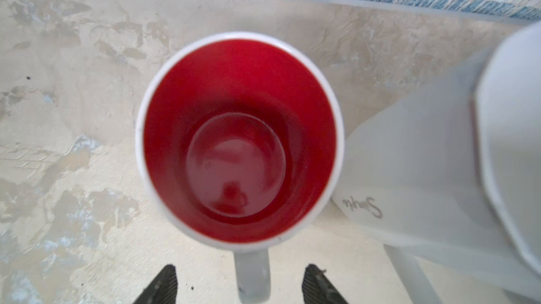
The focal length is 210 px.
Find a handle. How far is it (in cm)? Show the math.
Position in the image: (252, 280)
Opposite edges: (236, 279), (270, 276)
Span in pixels = √((270 − 236)² + (279 − 276)²) = 34 px
Physical span ≈ 1.5 cm
Depth = focal length × physical span ÷ span in pixels = 210 × 1.5 ÷ 34 = 9.3 cm
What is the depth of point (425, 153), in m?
0.071
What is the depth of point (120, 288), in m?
0.146
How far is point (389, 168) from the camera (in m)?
0.088
